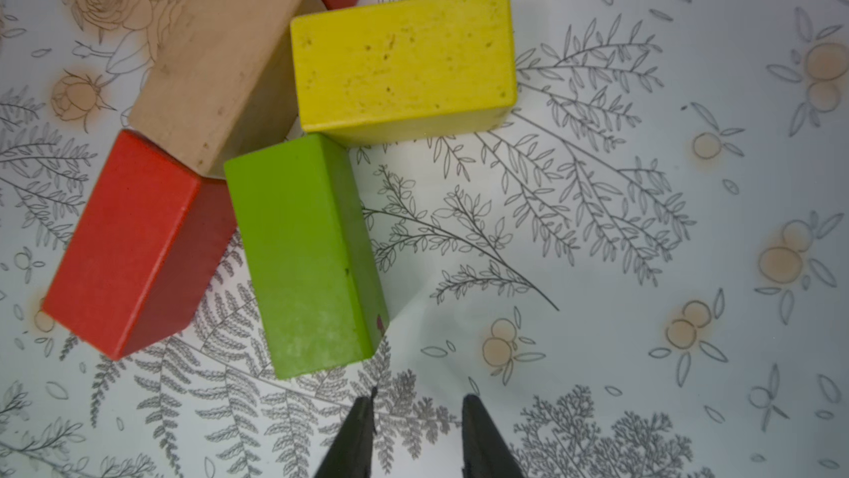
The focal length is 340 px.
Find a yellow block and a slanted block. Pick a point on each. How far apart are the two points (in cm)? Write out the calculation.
Yellow block: at (405, 67), depth: about 9.1 cm
Slanted block: at (155, 228), depth: about 10.0 cm
Difference in the image plane: about 8.5 cm
Depth difference = 10.0 - 9.1 = 0.9 cm
Distance = sqrt(difference in the image plane^2 + depth difference^2) = sqrt(8.5^2 + 0.9^2) = 8.5 cm
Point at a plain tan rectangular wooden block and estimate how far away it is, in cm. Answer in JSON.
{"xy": [215, 108], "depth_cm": 9.7}
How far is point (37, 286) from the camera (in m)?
0.136
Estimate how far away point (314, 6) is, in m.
0.101
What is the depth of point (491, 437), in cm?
7.6
